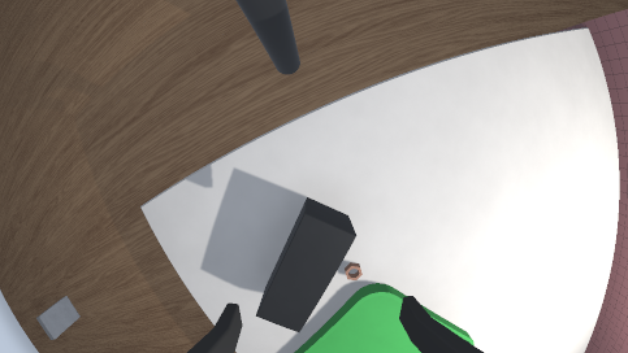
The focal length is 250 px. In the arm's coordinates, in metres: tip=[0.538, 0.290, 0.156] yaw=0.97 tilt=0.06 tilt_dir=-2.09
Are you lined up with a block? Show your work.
Block: pixel (306, 265)
Where the gripper would land: (321, 261)
Offset right in the picture: about -0.012 m
Offset up in the picture: about -0.003 m
Picture right, in the arm's axes = (cos(yaw), sin(yaw)) = (cos(0.97), sin(0.97)) = (0.565, 0.825)
Picture up, in the arm's axes = (-sin(yaw), cos(yaw)) = (-0.825, 0.565)
Move = offset right * picture right + offset up * picture up = -0.012 * (0.565, 0.825) + (-0.003) * (-0.825, 0.565) = (-0.004, -0.012) m
New position = tip + move = (0.538, 0.290) + (-0.004, -0.012) = (0.534, 0.278) m
Distance to move = sqrt((-0.004)^2 + (-0.012)^2) = 0.013 m
Lined up (within 0.02 m)? 0.013 < 0.02, so yes
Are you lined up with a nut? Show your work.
Nut: pixel (353, 275)
Where the gripper would land: (321, 261)
Offset right in the picture: about 0.034 m
Offset up in the picture: about -0.044 m
Picture right, in the arm's axes = (cos(yaw), sin(yaw)) = (cos(0.97), sin(0.97)) = (0.565, 0.825)
Picture up, in the arm's axes = (-sin(yaw), cos(yaw)) = (-0.825, 0.565)
Move = offset right * picture right + offset up * picture up = 0.034 * (0.565, 0.825) + (-0.044) * (-0.825, 0.565) = (0.056, 0.003) m
New position = tip + move = (0.538, 0.290) + (0.056, 0.003) = (0.594, 0.293) m
Distance to move = sqrt(0.056^2 + 0.003^2) = 0.056 m
Lined up (within 0.02 m)? 0.056 >= 0.02, so no
